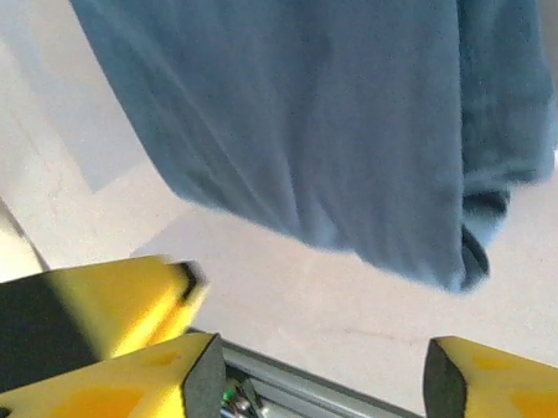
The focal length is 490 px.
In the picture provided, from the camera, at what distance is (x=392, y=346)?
0.289 metres

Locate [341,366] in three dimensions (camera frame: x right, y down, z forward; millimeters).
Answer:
(44, 110, 343)

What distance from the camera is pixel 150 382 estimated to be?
7.4cm

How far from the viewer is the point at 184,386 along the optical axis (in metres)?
0.074

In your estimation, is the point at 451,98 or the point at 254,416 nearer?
the point at 451,98

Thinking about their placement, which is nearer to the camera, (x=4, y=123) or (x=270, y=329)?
(x=270, y=329)

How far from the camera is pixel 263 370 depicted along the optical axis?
0.434 m

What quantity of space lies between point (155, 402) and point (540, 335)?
0.656 ft

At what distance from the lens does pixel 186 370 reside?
0.077 meters

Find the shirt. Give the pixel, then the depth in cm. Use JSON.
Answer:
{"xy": [308, 72], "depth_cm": 17.2}

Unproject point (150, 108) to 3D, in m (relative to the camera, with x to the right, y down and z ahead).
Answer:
(-0.067, -0.053, 0.261)

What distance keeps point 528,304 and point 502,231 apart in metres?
0.040

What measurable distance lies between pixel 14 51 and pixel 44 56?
43 millimetres

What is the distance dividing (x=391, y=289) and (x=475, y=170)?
0.121 m

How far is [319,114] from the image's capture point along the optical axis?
0.176 metres

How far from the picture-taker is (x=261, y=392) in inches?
18.46

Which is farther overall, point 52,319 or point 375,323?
point 375,323

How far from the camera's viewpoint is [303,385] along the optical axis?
401 millimetres
